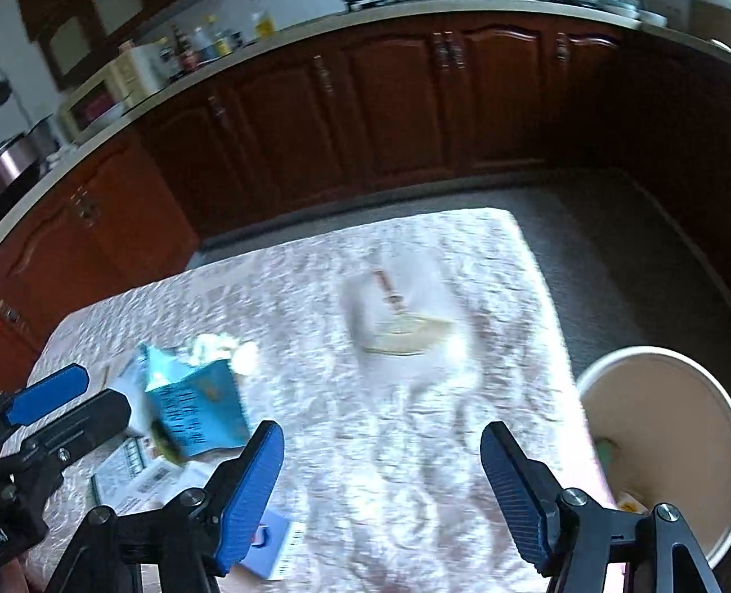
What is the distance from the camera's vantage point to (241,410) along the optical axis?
0.744 ft

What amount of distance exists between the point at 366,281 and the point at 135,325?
1.090 feet

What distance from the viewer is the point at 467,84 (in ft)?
3.410

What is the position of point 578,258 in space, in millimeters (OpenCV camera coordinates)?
(714, -147, 1009)

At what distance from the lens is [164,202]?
4.129ft

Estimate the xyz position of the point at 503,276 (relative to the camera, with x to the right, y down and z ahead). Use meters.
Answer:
(0.124, -0.020, 0.295)

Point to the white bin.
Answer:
[712,390]

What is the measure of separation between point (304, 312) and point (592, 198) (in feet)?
4.672

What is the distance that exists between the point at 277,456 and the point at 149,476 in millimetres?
209

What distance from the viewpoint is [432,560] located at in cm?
14.8

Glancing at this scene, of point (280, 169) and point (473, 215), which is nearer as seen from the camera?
point (473, 215)

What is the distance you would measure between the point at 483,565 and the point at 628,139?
1.682 metres

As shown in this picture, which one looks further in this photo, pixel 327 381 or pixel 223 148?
pixel 223 148

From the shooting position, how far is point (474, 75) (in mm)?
1013

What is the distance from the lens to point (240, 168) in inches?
50.27

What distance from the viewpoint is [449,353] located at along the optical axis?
0.854 ft

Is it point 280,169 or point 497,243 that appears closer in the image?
point 497,243

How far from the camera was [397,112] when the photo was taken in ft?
3.728
